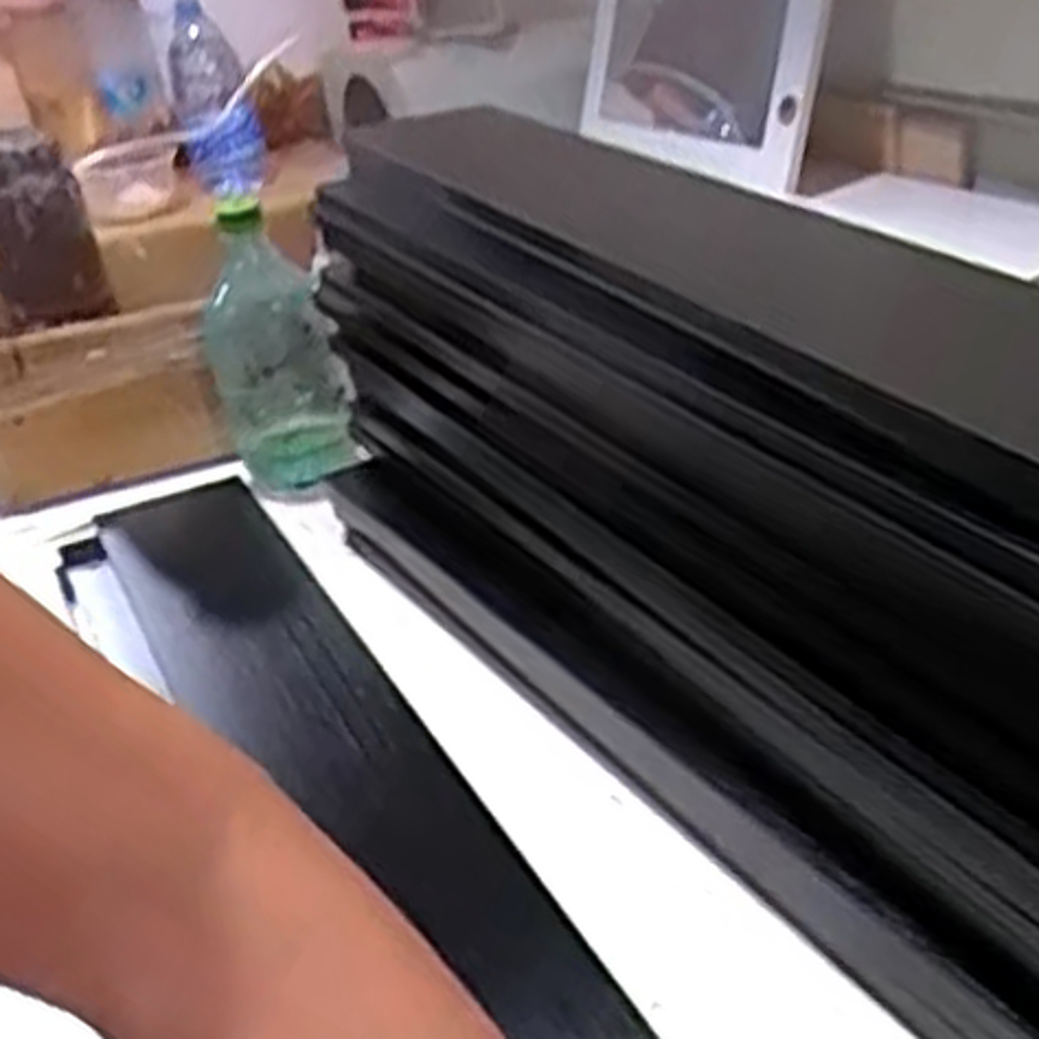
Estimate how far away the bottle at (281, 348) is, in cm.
94.3
